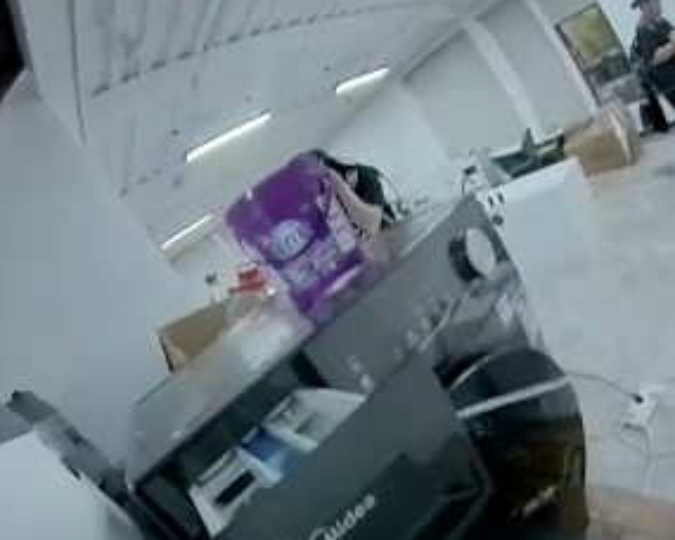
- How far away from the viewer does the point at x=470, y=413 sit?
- Roughly 371 mm.
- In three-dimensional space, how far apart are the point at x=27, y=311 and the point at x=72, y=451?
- Roughly 706 mm.
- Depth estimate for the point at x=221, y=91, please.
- Roughly 3539 mm.
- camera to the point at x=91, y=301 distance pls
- Roughly 1371 mm.
